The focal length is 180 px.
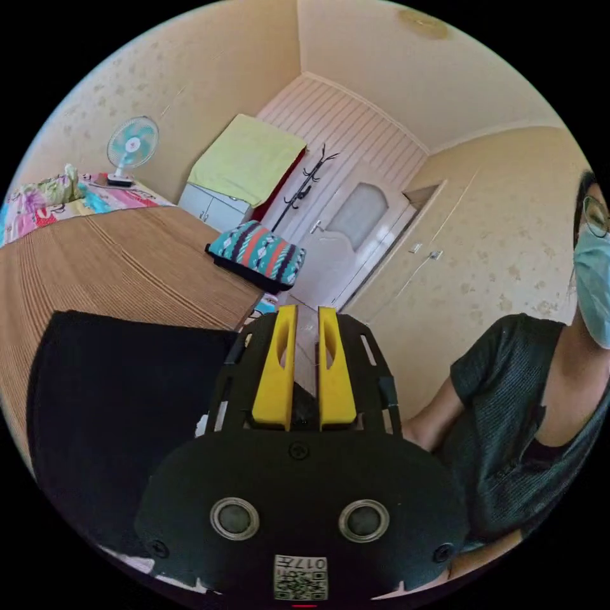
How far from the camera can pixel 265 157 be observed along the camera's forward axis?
1.352 metres

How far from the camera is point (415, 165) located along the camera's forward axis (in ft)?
5.102

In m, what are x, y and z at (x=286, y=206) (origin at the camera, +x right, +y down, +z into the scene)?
(-0.226, -1.143, 1.746)

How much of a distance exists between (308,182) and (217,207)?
96.9cm

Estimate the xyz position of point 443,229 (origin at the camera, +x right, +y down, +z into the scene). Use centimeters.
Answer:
(86.9, -52.0, 87.1)

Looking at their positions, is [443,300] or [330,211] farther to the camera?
[330,211]

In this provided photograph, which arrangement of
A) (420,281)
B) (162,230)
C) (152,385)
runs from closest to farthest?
(152,385), (162,230), (420,281)

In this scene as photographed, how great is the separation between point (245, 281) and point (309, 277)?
5.171 ft

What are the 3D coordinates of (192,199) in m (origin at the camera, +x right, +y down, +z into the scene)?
(-1.177, -1.144, 1.398)

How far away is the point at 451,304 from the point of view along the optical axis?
63.1 cm

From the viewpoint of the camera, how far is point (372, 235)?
1947 millimetres

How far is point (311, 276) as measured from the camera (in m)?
2.152

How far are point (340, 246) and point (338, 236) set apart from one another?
0.123m

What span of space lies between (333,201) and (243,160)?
3.485 feet

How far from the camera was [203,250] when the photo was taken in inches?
24.53

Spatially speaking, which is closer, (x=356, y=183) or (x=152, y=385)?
(x=152, y=385)

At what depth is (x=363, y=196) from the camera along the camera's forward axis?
1749 mm

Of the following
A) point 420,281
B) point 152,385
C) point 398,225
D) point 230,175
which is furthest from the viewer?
point 398,225

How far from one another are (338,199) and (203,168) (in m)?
1.488

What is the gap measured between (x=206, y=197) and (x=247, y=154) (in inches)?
23.26

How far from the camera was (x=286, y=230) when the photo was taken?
1.914 m

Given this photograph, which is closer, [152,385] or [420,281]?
[152,385]

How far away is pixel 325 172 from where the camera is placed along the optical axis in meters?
1.626
